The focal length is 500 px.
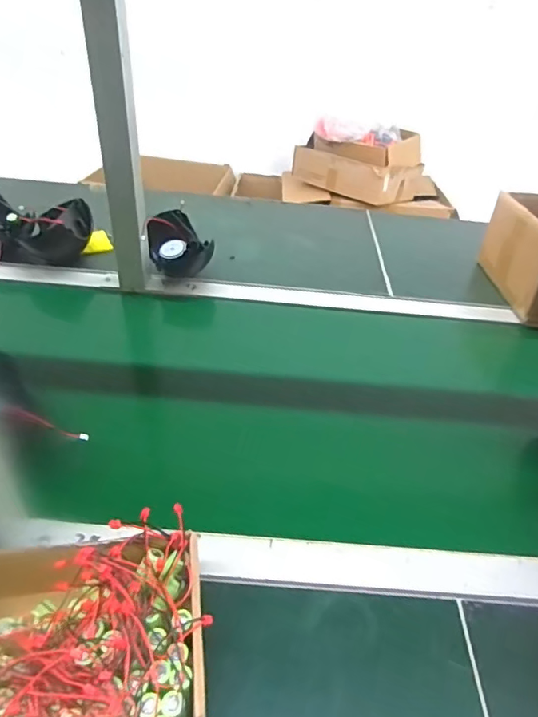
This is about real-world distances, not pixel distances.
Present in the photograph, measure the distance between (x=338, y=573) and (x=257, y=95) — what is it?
2275mm

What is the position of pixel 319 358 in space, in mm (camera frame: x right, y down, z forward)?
(98, -2, 945)

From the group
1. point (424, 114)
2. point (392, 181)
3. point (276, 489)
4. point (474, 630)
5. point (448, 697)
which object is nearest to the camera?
point (448, 697)

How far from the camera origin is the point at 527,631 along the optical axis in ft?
1.319

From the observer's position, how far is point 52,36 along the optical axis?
1317 millimetres

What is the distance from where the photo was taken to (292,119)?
7.558 ft

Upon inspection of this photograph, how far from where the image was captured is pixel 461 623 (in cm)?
40.7

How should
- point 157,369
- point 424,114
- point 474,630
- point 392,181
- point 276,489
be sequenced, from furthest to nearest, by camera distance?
point 424,114
point 392,181
point 276,489
point 157,369
point 474,630

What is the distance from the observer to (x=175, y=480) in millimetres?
858

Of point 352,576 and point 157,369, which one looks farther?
point 157,369

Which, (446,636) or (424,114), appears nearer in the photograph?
(446,636)

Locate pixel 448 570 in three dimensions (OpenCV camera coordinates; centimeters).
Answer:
(15.8, 18.4, 43.6)

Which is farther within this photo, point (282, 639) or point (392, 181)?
point (392, 181)

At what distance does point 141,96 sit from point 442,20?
1298mm

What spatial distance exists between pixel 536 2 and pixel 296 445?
6.831ft

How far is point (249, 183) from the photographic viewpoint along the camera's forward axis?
215.5 cm

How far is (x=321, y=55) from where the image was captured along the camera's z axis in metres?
2.158

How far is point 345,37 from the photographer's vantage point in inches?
81.87

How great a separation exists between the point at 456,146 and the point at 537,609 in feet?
7.465

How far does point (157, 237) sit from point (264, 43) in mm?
1774

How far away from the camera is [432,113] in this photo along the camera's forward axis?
86.88 inches

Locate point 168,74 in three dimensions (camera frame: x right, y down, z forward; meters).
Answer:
(-0.423, -1.209, 2.081)

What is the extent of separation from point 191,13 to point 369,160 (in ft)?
3.154
